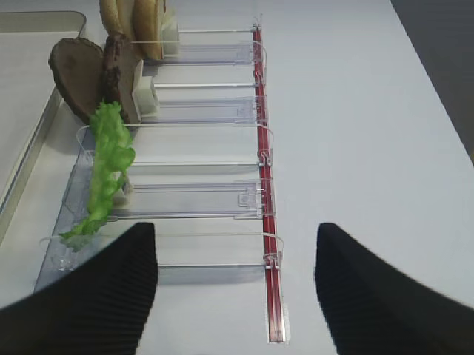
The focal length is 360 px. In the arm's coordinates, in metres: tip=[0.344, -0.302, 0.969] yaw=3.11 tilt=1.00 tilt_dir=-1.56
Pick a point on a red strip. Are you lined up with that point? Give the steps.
Red strip: at (272, 274)
Spot straight below the gripper: (250, 339)
Gap right in the picture ≈ 0.017 m
Gap up in the picture ≈ 0.049 m
Picture right, in the arm's axes = (cos(yaw), sin(yaw)) = (cos(3.11), sin(3.11)) = (-1.000, 0.032)
Picture up, in the arm's axes = (-sin(yaw), cos(yaw)) = (-0.032, -1.000)
Move = gap right × picture right + gap up × picture up = 0.017 × (-1.000, 0.032) + 0.049 × (-0.032, -1.000) = (-0.019, -0.048) m
Target = tip + move = (0.344, -0.302) + (-0.019, -0.048) = (0.325, -0.350) m
Length of the move = √((-0.019)² + (-0.048)²) = 0.052 m
Lined up (within 0.02 m)? 0.052 ≥ 0.02, so no
